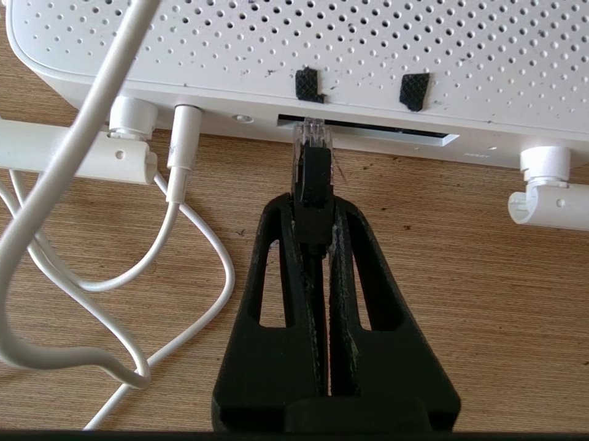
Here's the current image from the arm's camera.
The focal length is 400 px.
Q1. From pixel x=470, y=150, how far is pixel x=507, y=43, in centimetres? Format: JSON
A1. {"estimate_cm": 3.9}

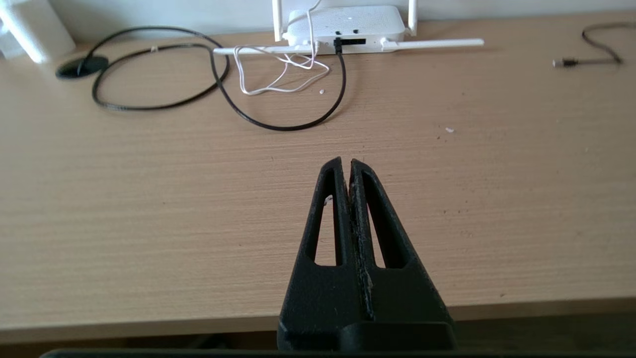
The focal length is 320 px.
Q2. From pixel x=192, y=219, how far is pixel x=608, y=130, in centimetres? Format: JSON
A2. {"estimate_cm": 51.6}

